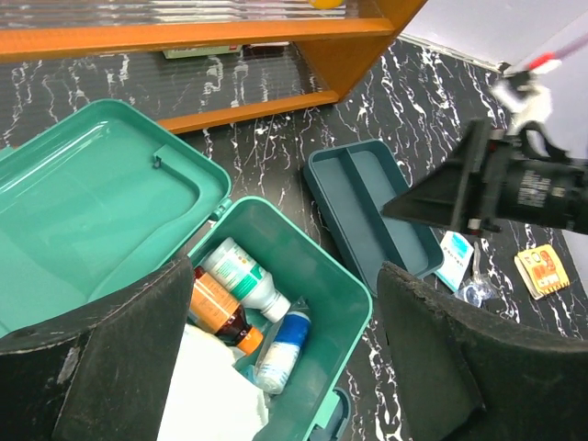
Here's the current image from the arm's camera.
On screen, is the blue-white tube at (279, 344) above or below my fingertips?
below
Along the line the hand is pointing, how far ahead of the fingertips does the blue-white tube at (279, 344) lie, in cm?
5.7 cm
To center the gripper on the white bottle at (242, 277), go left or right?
left
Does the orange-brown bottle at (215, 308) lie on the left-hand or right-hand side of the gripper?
left
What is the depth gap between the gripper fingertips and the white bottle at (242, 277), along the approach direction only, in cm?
11.2 cm
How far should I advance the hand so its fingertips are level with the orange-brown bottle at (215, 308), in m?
0.077 m
